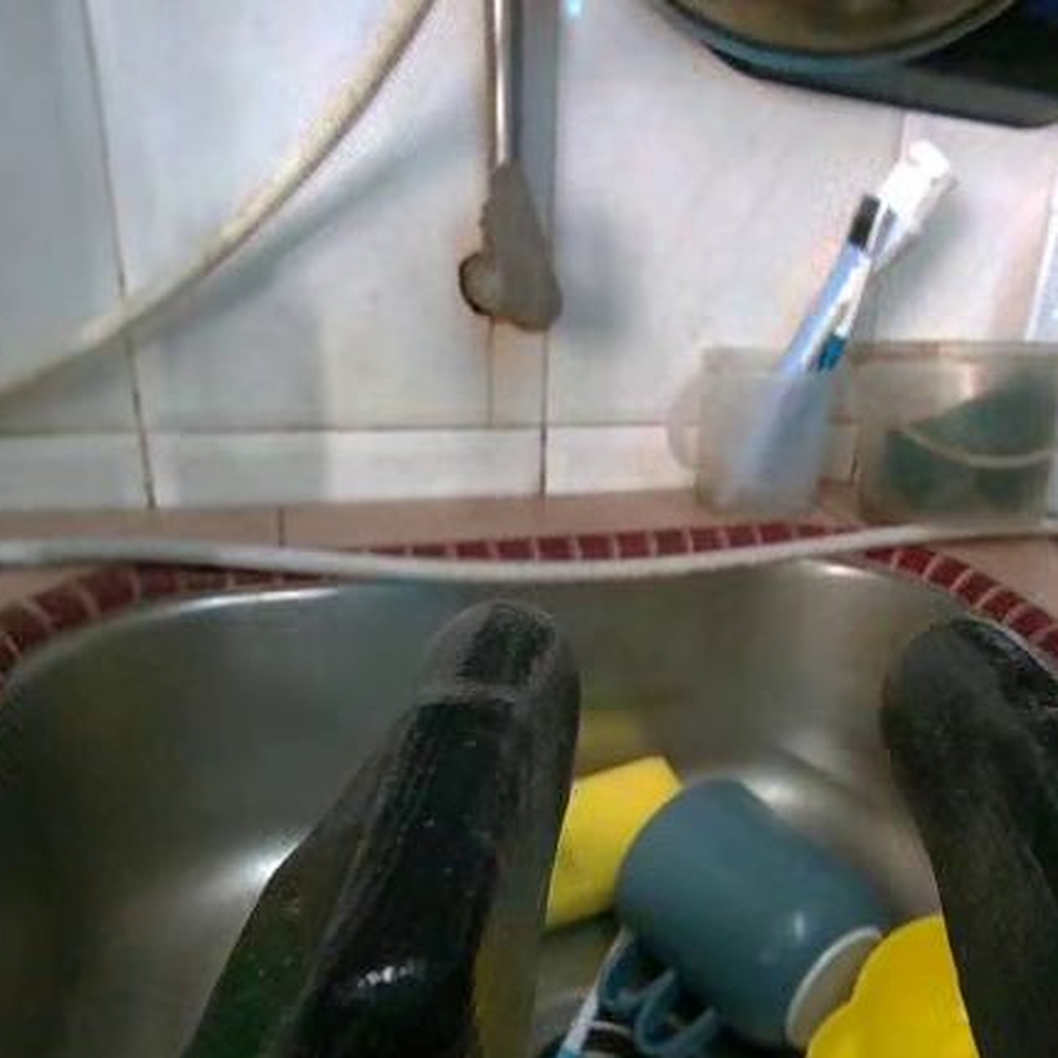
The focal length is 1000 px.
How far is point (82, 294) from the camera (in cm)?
41.7
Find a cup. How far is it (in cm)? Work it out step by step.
Pixel: (755, 930)
Edges: (641, 1052), (802, 836)
Apparent span = sqrt((802 - 641)**2 + (1052 - 836)**2) = 269 px
True span ~ 10.6 cm
Distance from the camera = focal length * true span / apparent span = 1000 * 10.6 / 269 = 39.4 cm
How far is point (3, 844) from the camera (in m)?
0.30
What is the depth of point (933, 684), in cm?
9.7
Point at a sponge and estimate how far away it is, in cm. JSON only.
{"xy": [612, 802], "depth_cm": 47.2}
